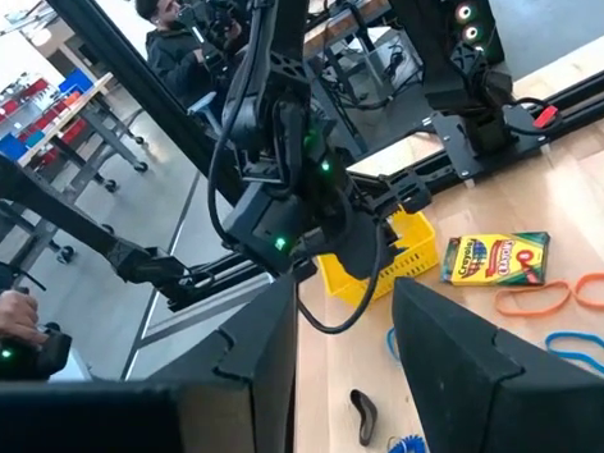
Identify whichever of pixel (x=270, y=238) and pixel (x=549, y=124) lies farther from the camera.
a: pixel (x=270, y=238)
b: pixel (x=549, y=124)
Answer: b
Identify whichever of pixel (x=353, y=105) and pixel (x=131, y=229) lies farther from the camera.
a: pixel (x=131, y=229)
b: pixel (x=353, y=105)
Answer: a
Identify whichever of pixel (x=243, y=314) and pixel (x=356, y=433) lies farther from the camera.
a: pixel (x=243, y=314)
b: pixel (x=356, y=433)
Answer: b
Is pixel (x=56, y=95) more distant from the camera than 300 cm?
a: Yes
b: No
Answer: a
